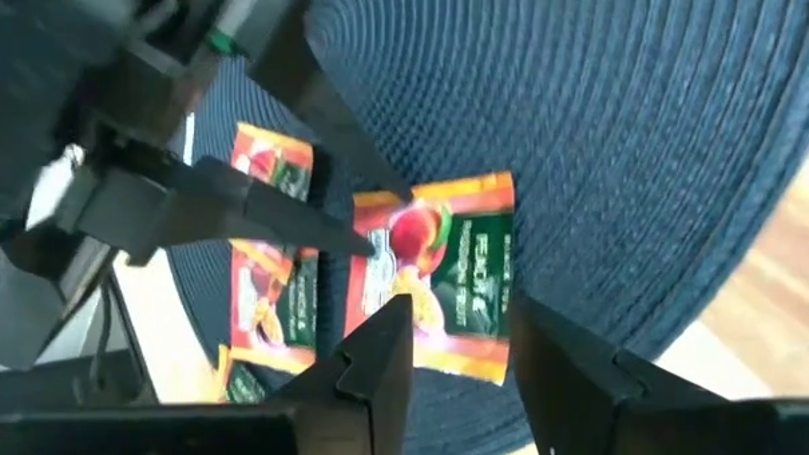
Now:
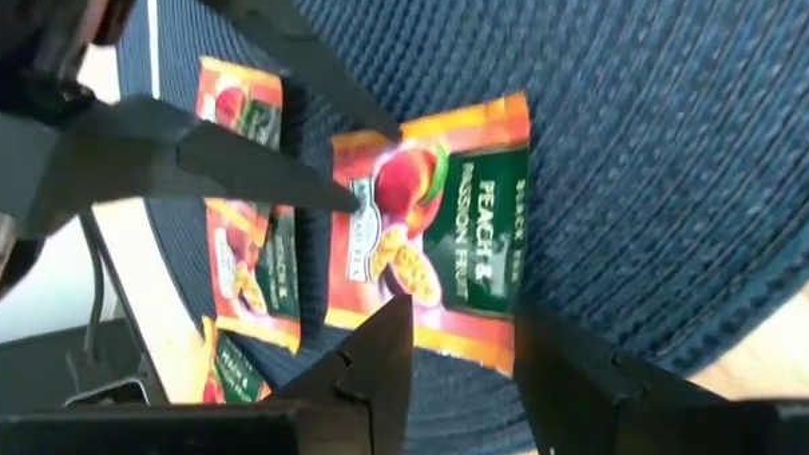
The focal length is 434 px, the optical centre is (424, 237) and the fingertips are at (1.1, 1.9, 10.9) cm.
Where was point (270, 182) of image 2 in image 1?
[307, 230]
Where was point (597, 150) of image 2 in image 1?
[561, 213]
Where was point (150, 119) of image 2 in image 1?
[223, 179]
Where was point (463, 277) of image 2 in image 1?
[462, 309]
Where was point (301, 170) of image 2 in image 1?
[330, 221]
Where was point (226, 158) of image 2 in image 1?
[277, 210]
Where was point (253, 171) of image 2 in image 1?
[295, 221]
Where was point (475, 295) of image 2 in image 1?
[472, 323]
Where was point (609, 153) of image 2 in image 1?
[570, 216]
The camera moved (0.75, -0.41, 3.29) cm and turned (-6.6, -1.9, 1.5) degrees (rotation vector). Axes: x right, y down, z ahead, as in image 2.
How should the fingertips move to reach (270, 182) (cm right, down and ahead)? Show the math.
Same point in image 1: (307, 230)
Lens distortion: small
Corrected for the turn = (307, 230) rotated by (6.6, 1.9, -1.5) degrees = (321, 183)
Parallax in x = 321 - 270 = 51 px
Pixels from centre = 321 - 424 = -103 px
Depth = (focal length * move right - pixels from centre * move ahead) / parallax = (434 * 0.75 - (-103) * 3.29) / 51 = (325.5 - (-338.87)) / 51 = 664.37 / 51 = 13.0 cm
Right of the camera = (x - centre x) * depth / focal length = (270 - 424) * 13.0 / 434 = -4.6 cm
Down from the camera = (y - centre y) * depth / focal length = (182 - 237) * 13.0 / 434 = -1.6 cm
Offset = (right, down, depth) - fingertips = (-4.6, -1.6, 13.0) - (1.1, 1.9, 10.9) = (-5.7, -3.5, 2.1) cm
Would the fingertips close on that exact spot? no
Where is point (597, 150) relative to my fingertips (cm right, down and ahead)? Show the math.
Same point in image 1: (561, 213)
Lens distortion: small
Corrected for the turn = (561, 213) rotated by (6.6, 1.9, -1.5) degrees = (578, 158)
Parallax in x = 578 - 597 = -19 px
Pixels from centre = 578 - 424 = 154 px
Depth = (focal length * move right - pixels from centre * move ahead) / parallax = (434 * 0.75 - 154 * 3.29) / (-19) = (325.5 - 506.66) / (-19) = -181.16 / (-19) = 9.5 cm
Right of the camera = (x - centre x) * depth / focal length = (597 - 424) * 9.5 / 434 = 3.8 cm
Down from the camera = (y - centre y) * depth / focal length = (150 - 237) * 9.5 / 434 = -1.9 cm
Offset = (right, down, depth) - fingertips = (3.8, -1.9, 9.5) - (1.1, 1.9, 10.9) = (2.7, -3.8, -1.4) cm
Would the fingertips close on that exact spot? no
